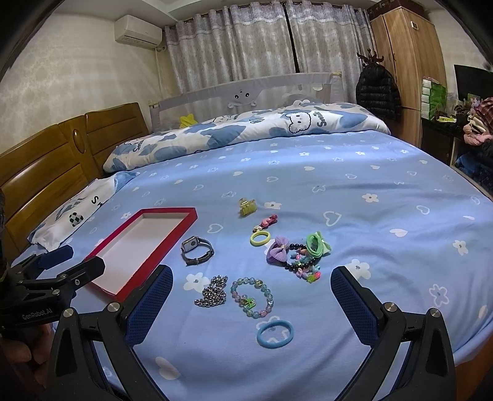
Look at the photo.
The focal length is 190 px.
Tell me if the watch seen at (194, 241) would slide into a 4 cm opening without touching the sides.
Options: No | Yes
No

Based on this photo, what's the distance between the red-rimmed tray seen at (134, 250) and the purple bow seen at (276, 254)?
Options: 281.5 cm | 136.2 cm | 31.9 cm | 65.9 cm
31.9 cm

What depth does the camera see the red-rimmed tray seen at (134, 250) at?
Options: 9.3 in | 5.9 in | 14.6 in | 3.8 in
14.6 in

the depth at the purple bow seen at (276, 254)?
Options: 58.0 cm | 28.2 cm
28.2 cm

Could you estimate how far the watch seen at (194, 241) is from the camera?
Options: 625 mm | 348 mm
348 mm

